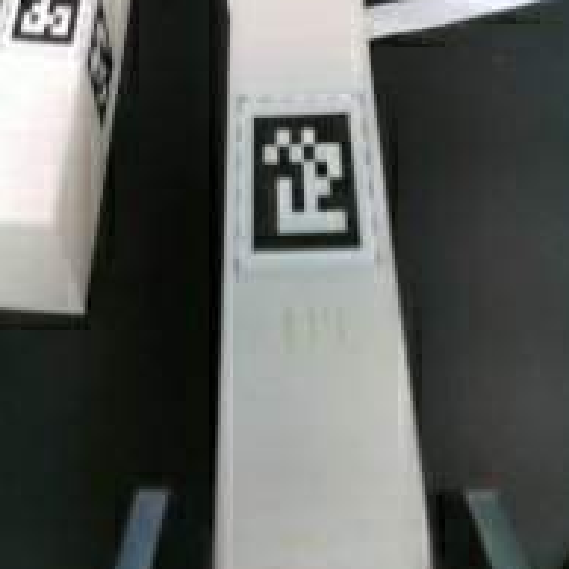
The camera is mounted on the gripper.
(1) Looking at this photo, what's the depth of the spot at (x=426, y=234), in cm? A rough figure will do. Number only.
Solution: 18
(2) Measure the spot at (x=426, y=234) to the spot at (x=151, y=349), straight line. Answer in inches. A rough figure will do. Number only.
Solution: 4
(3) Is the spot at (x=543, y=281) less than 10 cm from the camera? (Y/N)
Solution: N.
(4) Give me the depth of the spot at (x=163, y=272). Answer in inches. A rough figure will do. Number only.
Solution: 6
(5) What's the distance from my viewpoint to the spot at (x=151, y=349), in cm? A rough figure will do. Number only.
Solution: 16
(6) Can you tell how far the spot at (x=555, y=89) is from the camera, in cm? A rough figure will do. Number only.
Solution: 20
